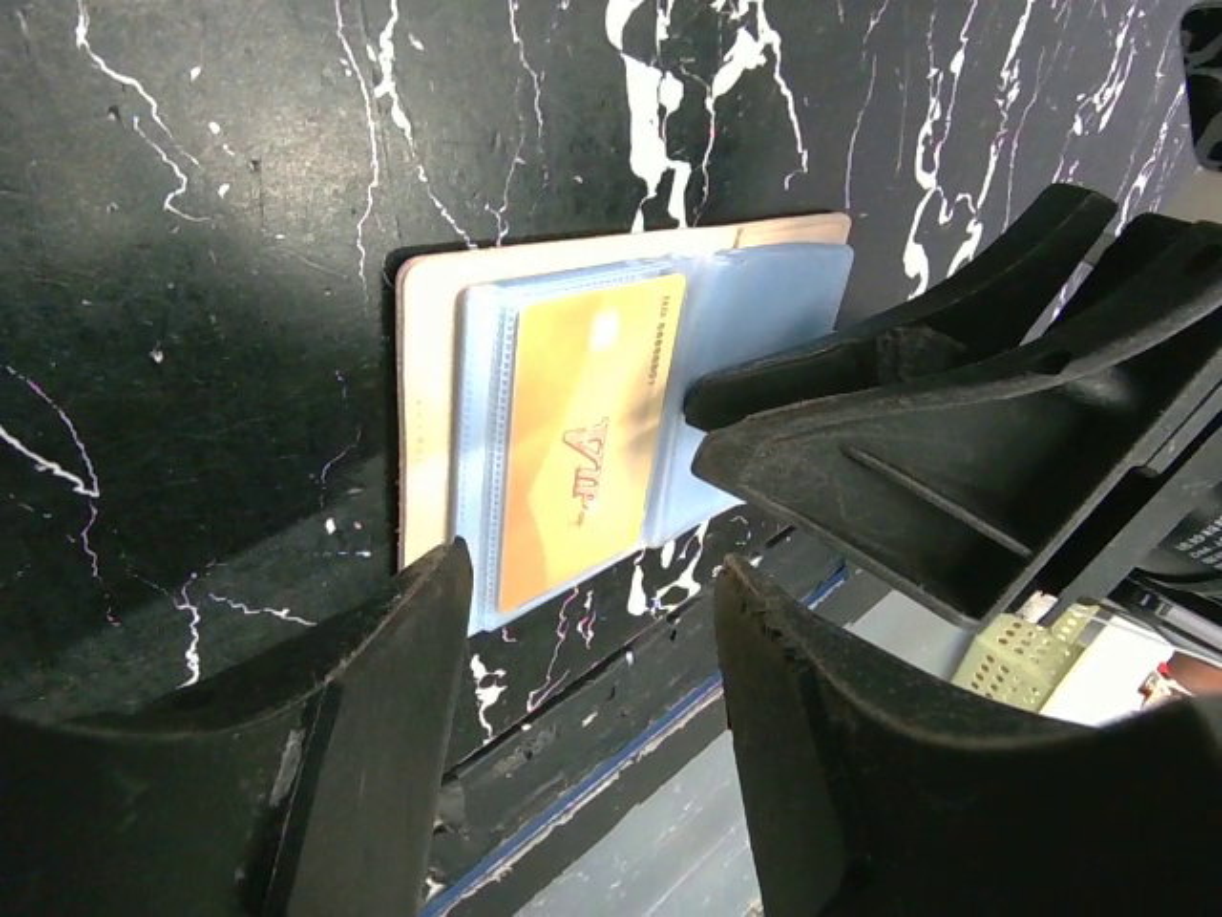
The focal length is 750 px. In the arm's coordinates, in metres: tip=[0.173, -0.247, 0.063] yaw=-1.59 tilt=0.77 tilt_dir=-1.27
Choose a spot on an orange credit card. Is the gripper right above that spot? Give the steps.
Orange credit card: at (592, 363)
Spot straight below the gripper: (479, 473)
Error right in the image ≈ 0.034 m
Error up in the image ≈ 0.016 m
Image right, in the arm's axes = (cos(yaw), sin(yaw)) = (cos(-1.59), sin(-1.59)) = (-0.019, -1.000)
Image up, in the arm's axes = (-sin(yaw), cos(yaw)) = (1.000, -0.019)
Move = error right · image right + error up · image up = 0.034 · (-0.019, -1.000) + 0.016 · (1.000, -0.019) = (0.015, -0.034) m
New position = tip + move = (0.173, -0.247) + (0.015, -0.034) = (0.188, -0.281) m
Distance to move = √(0.015² + (-0.034)²) = 0.037 m
Lined up (within 0.02 m)? 0.037 ≥ 0.02, so no
